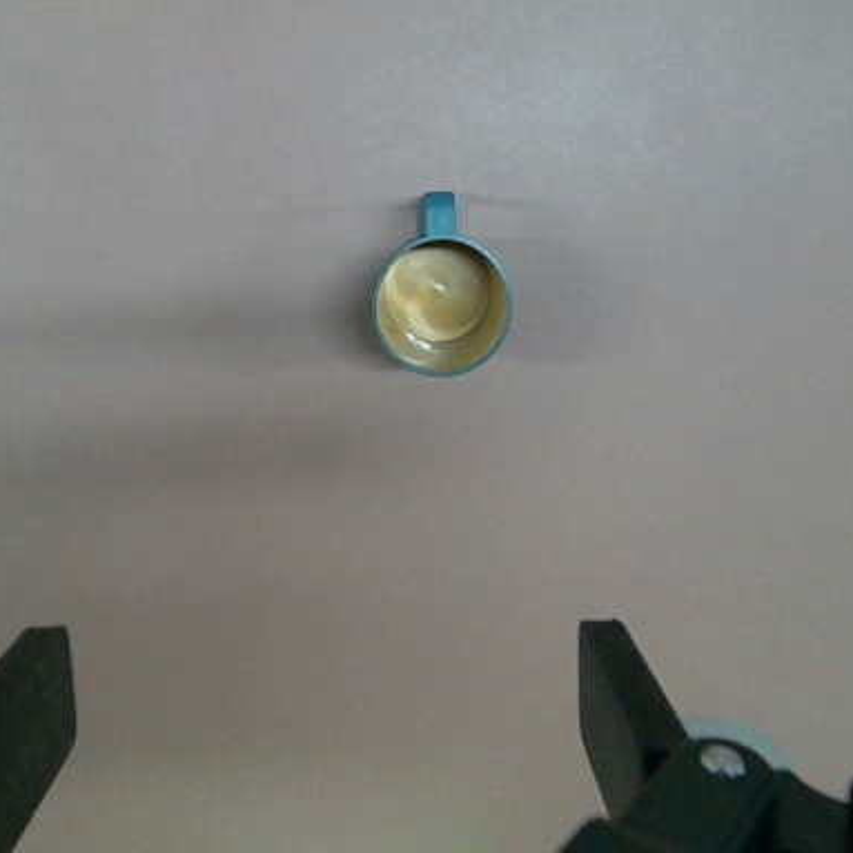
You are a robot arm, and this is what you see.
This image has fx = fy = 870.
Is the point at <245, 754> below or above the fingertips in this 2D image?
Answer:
Below
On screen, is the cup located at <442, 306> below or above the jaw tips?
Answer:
Above
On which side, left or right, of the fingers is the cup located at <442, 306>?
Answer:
Right
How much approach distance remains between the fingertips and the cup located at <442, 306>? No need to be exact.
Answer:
About 42 cm
